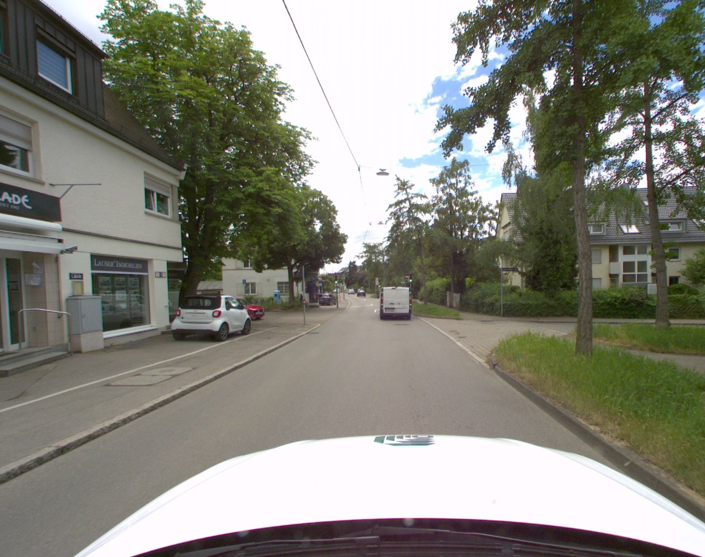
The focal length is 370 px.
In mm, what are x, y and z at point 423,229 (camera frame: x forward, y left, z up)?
(27956, -5710, 3757)

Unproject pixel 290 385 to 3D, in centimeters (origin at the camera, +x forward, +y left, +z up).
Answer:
(651, 104, -186)

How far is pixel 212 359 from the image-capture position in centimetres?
942

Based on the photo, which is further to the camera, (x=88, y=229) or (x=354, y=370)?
(x=88, y=229)

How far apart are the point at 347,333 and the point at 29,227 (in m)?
9.23

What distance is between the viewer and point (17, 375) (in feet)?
26.5

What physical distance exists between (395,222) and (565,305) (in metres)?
13.8

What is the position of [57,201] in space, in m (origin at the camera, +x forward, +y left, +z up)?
(10.36, 7.27, 1.87)

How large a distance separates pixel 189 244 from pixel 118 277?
333 cm

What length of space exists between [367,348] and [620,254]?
110ft

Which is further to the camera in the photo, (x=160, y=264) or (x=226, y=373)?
(x=160, y=264)

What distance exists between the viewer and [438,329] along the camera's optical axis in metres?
15.2

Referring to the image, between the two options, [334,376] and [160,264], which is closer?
[334,376]

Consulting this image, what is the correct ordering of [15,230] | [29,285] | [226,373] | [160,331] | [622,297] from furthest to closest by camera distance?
1. [622,297]
2. [160,331]
3. [29,285]
4. [15,230]
5. [226,373]

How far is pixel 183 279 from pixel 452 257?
21124 millimetres

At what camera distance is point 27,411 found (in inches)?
220

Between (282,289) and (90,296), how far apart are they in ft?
112

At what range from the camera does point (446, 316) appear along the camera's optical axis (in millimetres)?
21391

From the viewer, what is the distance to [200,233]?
64.2ft

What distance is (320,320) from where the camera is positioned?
21894 millimetres

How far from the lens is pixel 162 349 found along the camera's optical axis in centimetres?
1080

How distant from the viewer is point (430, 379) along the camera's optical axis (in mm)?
6363

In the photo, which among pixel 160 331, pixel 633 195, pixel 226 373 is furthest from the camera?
pixel 160 331
